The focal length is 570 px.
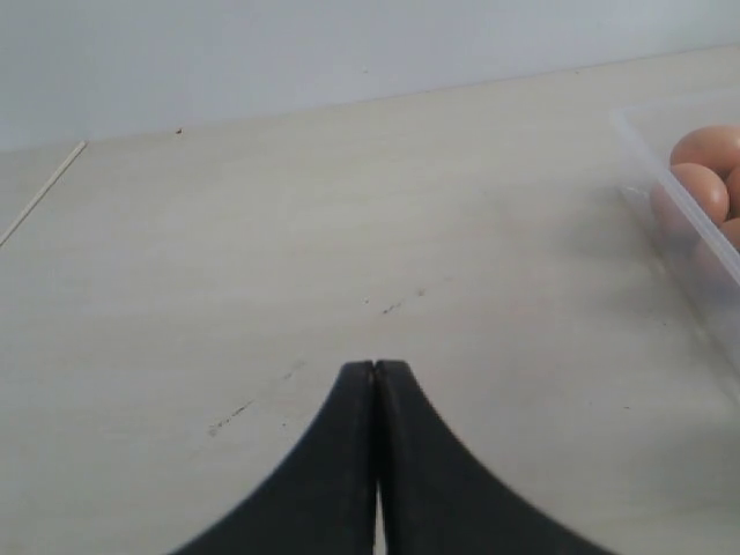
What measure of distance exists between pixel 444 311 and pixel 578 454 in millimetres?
120

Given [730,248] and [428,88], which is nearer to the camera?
[730,248]

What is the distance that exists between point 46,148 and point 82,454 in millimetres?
488

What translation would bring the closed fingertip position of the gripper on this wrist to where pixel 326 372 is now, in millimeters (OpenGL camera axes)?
(-26, -40, -218)

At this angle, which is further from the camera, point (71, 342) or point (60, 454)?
point (71, 342)

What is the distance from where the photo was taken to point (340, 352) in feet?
1.149

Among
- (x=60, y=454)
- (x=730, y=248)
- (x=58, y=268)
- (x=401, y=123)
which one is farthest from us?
(x=401, y=123)

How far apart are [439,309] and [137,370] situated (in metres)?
0.197

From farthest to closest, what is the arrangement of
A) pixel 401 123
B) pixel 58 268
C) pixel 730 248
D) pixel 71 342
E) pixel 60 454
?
pixel 401 123 → pixel 58 268 → pixel 71 342 → pixel 60 454 → pixel 730 248

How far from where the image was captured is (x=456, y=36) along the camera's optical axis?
2.043ft

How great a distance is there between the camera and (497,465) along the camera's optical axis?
27.5 cm

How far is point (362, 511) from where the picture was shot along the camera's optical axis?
0.226 ft

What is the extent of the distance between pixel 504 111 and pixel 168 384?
42.1 centimetres

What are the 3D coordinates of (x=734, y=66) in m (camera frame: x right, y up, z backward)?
(0.380, 0.192, -0.596)

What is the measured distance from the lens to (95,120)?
2.201ft

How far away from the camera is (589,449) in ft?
0.904

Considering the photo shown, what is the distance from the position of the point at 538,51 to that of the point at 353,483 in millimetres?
645

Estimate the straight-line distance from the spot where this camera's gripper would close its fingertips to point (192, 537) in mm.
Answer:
200

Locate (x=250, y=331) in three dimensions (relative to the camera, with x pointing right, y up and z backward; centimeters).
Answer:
(-7.8, -5.3, -37.7)

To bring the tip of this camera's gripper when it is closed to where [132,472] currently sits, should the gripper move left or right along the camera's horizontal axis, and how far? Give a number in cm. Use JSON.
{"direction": "left", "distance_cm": 12.5}

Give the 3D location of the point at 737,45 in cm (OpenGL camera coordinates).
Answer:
(40.7, 22.8, -63.3)

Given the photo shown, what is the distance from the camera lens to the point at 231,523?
0.064 meters

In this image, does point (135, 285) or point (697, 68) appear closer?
point (135, 285)

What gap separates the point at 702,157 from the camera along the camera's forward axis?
0.365m

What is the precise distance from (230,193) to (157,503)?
307mm

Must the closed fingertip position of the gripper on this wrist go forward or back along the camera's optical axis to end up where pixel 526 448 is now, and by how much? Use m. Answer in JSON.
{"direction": "forward", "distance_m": 0.161}

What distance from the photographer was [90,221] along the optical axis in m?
0.530
